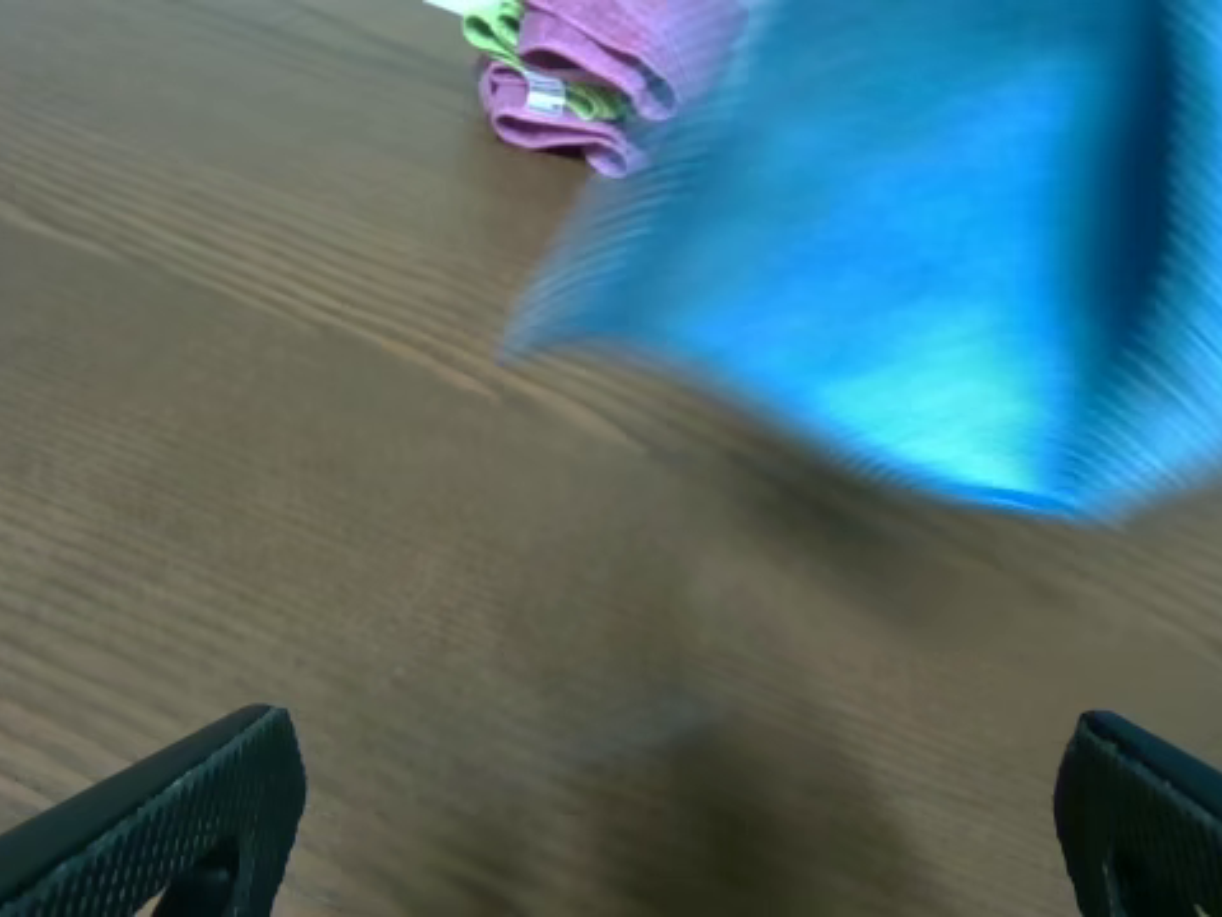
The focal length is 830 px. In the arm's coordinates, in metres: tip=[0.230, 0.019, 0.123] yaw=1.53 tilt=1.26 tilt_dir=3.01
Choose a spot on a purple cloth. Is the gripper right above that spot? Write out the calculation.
Purple cloth: at (642, 47)
Where the gripper would land: below the image
Gap right in the image: about -0.002 m
Gap up in the image: about 0.392 m
Image right, in the arm's axes = (cos(yaw), sin(yaw)) = (cos(1.53), sin(1.53)) = (0.041, 0.999)
Image up, in the arm's axes = (-sin(yaw), cos(yaw)) = (-0.999, 0.041)
Move = gap right * image right + gap up * image up = -0.002 * (0.041, 0.999) + 0.392 * (-0.999, 0.041) = (-0.392, 0.014) m
Goal = tip + move = (0.230, 0.019) + (-0.392, 0.014) = (-0.162, 0.033) m
Distance to move = sqrt((-0.392)^2 + 0.014^2) = 0.392 m
Lined up (within 0.02 m)? 0.392 >= 0.02, so no
